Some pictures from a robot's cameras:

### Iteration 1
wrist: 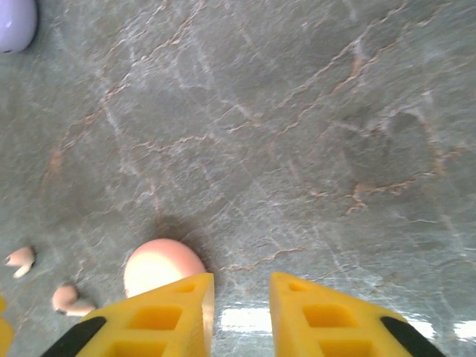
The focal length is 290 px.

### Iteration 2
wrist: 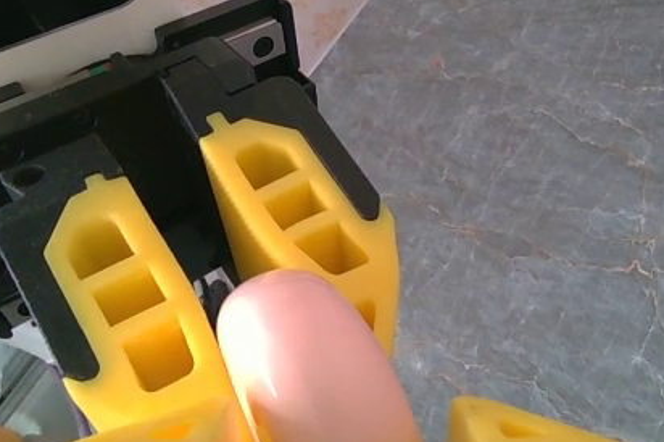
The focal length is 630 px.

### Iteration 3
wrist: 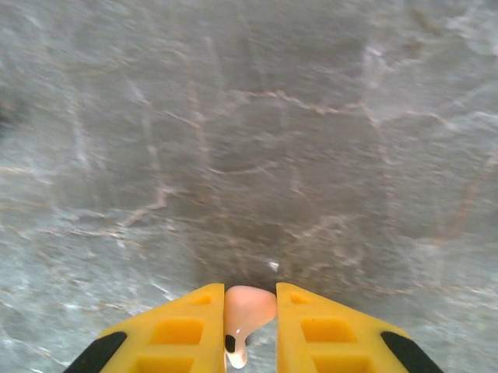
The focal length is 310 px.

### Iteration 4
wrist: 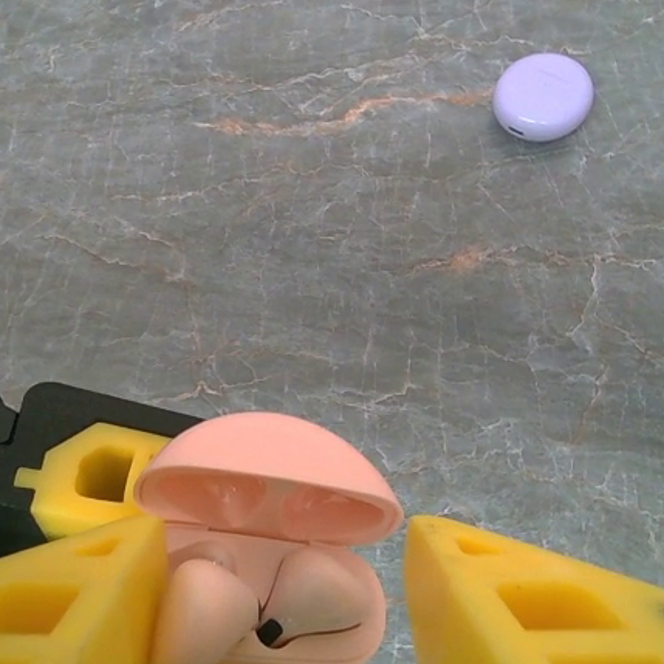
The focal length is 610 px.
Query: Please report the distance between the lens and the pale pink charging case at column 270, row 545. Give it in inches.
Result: 4.3 inches
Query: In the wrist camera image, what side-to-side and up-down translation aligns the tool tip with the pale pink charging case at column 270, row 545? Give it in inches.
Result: left 0.1 inches; down 0.5 inches
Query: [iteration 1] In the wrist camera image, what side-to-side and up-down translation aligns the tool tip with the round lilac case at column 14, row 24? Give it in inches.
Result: left 5.4 inches; up 3.1 inches
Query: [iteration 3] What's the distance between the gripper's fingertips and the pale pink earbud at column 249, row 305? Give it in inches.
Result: 0.2 inches
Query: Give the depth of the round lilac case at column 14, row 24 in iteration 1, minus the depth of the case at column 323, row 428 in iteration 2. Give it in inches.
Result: 3.4 inches
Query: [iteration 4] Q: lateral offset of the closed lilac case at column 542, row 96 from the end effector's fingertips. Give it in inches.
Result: right 5.3 inches
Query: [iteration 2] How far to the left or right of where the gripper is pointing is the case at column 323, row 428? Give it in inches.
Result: left 0.1 inches
